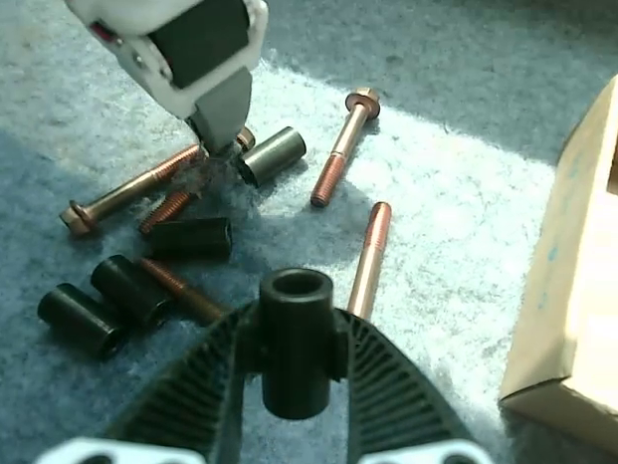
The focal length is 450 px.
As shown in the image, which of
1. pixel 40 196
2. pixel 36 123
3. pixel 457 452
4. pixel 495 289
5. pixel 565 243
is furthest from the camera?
pixel 36 123

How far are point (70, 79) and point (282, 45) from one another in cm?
12.7

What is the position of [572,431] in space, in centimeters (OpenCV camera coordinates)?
(9.9, 7.5, 16.7)

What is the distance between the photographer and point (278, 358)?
4.44 inches

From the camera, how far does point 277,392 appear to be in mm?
116

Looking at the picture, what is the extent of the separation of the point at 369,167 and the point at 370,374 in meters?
0.156

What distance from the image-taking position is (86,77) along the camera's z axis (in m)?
0.268

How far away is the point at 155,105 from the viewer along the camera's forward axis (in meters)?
0.258

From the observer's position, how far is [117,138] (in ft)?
0.805

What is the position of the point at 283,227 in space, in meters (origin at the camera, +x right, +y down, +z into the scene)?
(-0.013, -0.002, 0.219)

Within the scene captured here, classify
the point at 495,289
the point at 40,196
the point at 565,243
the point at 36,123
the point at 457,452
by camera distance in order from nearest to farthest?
the point at 457,452 → the point at 565,243 → the point at 495,289 → the point at 40,196 → the point at 36,123

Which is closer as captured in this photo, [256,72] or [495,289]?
[495,289]

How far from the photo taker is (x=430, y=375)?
18.5cm

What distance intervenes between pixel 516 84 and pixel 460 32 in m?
0.054

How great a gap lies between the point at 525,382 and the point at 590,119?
0.430 feet

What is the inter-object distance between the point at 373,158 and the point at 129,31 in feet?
0.453

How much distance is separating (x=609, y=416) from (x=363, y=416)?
0.097 meters

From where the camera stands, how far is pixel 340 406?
0.179 metres

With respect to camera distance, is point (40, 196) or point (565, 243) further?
point (40, 196)

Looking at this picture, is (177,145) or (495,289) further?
(177,145)

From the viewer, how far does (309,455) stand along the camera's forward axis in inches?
6.72

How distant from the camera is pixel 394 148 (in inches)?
9.61

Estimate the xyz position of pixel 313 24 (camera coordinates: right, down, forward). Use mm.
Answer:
(3, -136, 294)
